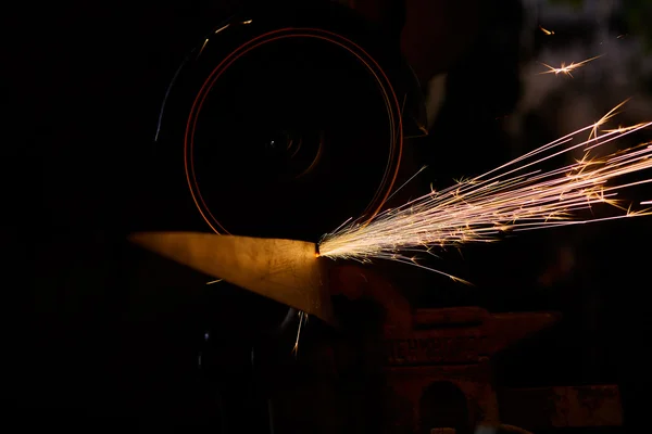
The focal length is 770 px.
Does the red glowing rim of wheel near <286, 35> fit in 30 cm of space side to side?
Yep.
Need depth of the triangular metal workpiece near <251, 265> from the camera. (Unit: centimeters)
Around 39.4 cm.
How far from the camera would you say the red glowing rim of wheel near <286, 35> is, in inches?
Somewhere near 17.5 in.
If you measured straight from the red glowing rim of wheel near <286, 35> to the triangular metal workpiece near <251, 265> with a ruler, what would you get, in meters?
Estimated: 0.141 m.
